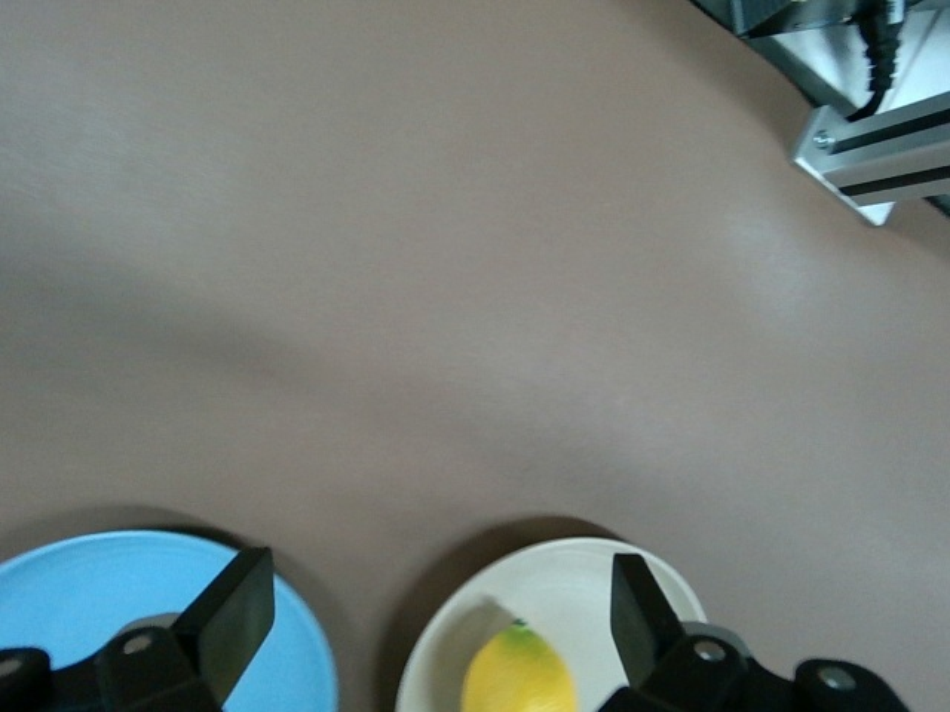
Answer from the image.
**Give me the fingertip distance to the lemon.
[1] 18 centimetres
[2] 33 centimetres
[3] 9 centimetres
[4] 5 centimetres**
[1]

